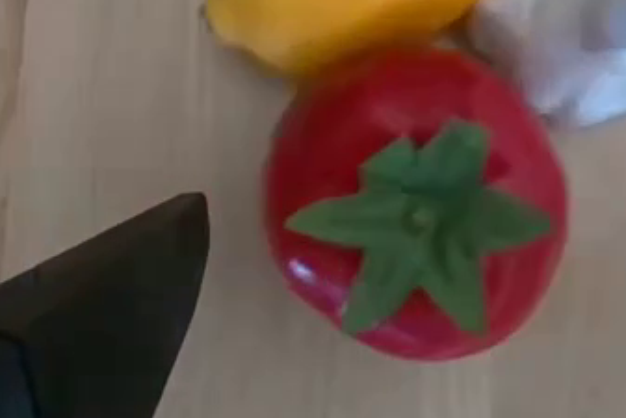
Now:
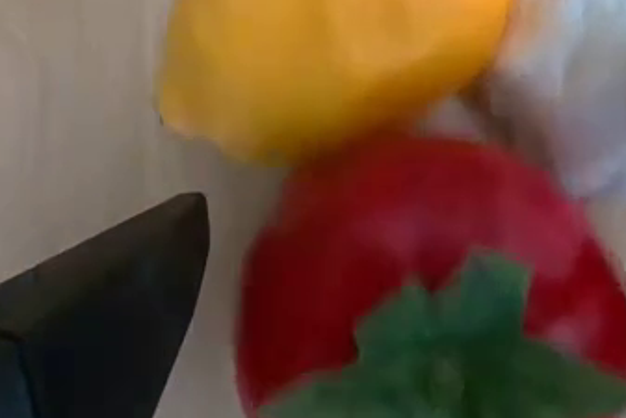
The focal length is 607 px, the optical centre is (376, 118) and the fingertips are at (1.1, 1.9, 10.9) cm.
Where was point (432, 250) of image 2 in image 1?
[419, 122]
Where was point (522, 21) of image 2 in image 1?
out of view
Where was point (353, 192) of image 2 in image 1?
[362, 79]
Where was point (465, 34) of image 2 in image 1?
out of view
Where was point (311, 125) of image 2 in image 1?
[332, 36]
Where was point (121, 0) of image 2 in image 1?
out of view
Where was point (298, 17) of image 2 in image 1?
out of view
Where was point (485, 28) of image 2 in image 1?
out of view
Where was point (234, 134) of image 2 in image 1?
[271, 40]
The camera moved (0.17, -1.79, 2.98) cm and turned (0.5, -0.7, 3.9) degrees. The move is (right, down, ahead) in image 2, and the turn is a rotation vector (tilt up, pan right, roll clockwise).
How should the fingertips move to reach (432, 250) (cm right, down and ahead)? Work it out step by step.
In image 1: (419, 122)
Lens distortion: small
With the camera's turn undone = (419, 122) rotated by (-0.5, 0.7, -3.9) degrees = (427, 124)
Disparity in y = 124 - 250 = -126 px
Pixels from centre = 124 - 118 = 6 px
Depth = (focal length × move down - pixels from centre × move ahead) / disparity = (607 × (-1.79) - 6 × 2.98) / (-126) = (-1086.53 - 17.88) / (-126) = -1104.41 / (-126) = 8.8 cm
Right of the camera = (x - centre x) × depth / focal length = (432 - 376) × 8.8 / 607 = 0.8 cm
Down from the camera = (y - centre y) × depth / focal length = (250 - 118) × 8.8 / 607 = 1.9 cm
Offset = (right, down, depth) - fingertips = (0.8, 1.9, 8.8) - (1.1, 1.9, 10.9) = (-0.3, 0.0, -2.1) cm
Between the fingers? yes
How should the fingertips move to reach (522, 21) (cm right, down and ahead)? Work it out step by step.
In image 1: out of view, so can't triangulate
Depth ≈ 11.5 cm
Right of the camera = (x - centre x) × depth / focal length = (522 - 376) × 11.5 / 607 = 2.8 cm
Down from the camera = (y - centre y) × depth / focal length = (21 - 118) × 11.5 / 607 = -1.8 cm
Offset = (right, down, depth) - fingertips = (2.8, -1.8, 11.5) - (1.1, 1.9, 10.9) = (1.7, -3.7, 0.6) cm
Between the fingers? no
